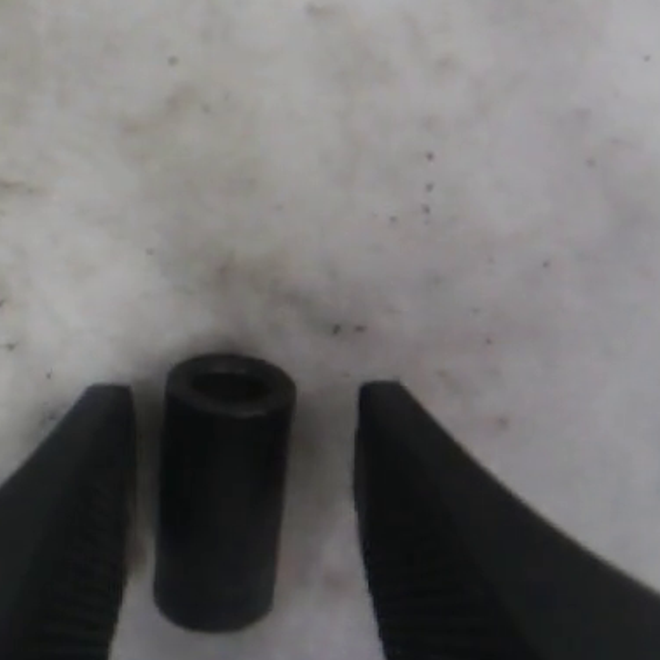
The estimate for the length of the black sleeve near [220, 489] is 38 mm.
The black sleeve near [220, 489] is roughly 17 mm across.
